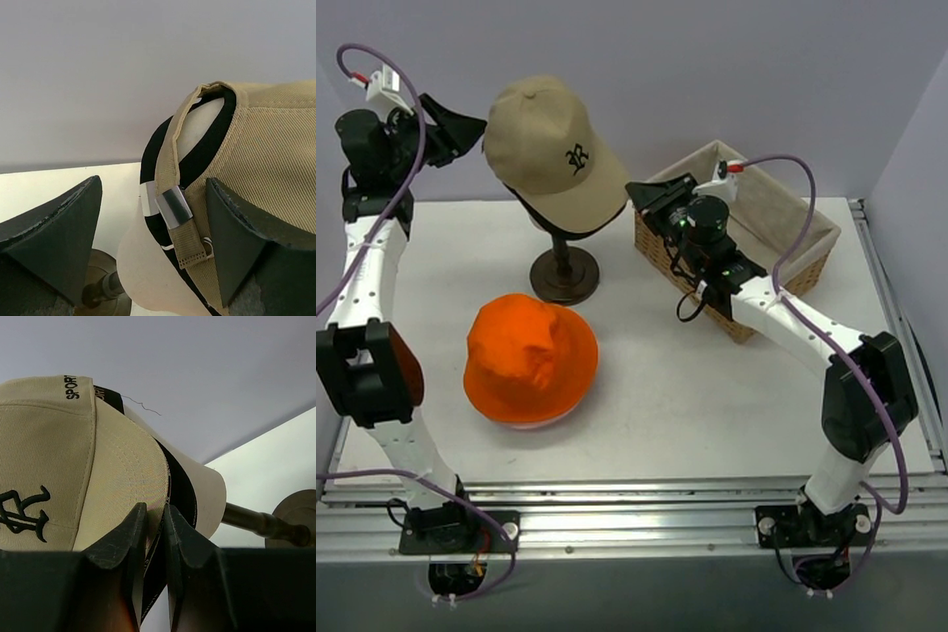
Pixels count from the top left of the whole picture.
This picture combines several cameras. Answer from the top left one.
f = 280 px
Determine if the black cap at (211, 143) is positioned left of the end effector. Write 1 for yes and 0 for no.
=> 0
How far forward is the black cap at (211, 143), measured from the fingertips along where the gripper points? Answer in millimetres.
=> 17 mm
